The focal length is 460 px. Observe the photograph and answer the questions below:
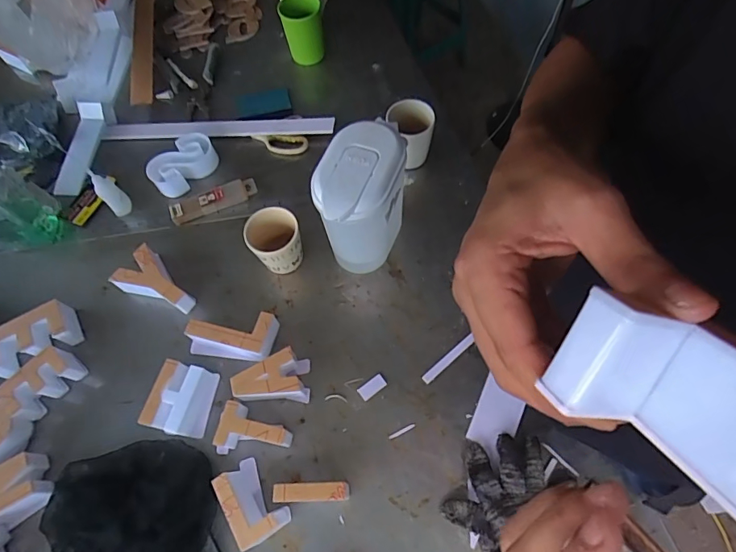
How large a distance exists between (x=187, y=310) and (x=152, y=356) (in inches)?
3.08

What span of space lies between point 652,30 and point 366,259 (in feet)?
1.398

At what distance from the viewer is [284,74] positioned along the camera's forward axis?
2.925 feet

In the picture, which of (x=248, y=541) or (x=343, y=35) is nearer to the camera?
(x=248, y=541)

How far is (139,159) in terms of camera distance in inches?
33.24

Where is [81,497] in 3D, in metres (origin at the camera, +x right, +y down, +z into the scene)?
(-0.335, 0.258, 0.549)

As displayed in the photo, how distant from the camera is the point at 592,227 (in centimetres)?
18.5

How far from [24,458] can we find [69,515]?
9.9cm

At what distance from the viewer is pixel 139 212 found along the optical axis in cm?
77.2

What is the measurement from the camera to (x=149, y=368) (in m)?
0.649

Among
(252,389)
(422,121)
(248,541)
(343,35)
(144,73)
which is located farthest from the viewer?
(343,35)

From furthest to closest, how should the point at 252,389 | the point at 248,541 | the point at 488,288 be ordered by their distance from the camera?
the point at 252,389, the point at 248,541, the point at 488,288

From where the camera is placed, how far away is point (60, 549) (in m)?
0.546

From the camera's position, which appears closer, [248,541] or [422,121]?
[248,541]

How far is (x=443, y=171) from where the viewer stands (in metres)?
0.762

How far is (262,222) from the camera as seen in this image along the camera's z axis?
25.26 inches

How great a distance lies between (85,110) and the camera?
84.0 cm

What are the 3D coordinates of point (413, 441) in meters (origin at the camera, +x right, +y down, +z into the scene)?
(0.058, 0.208, 0.588)

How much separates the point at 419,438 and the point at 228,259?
1.274 ft

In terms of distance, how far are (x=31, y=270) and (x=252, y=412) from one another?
46.1 centimetres

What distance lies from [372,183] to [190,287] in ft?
1.132

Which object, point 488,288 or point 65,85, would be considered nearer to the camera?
point 488,288

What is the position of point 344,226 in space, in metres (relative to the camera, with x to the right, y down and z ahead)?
(-0.027, -0.059, 0.535)
